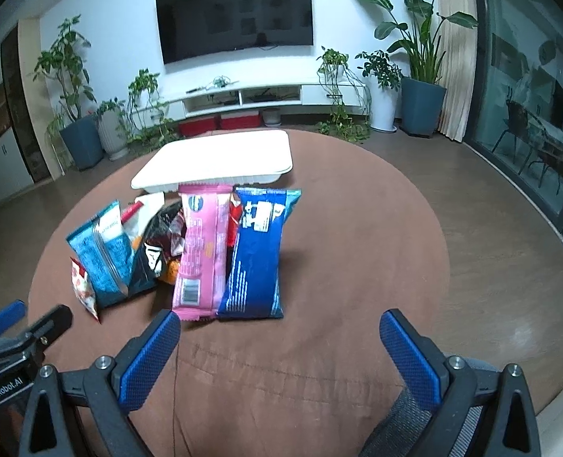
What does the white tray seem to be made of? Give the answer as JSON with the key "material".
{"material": "plastic"}
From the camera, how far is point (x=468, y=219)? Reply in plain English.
Its depth is about 98.7 centimetres.
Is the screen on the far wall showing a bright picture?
No, the screen is dark.
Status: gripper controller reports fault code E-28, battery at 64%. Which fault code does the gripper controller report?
Fault code E-28
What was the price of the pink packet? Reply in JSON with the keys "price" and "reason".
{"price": null, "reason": "The photo can't show what the packet cost."}
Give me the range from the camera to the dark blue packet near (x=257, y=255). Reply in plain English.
Depth: 17.8 centimetres.
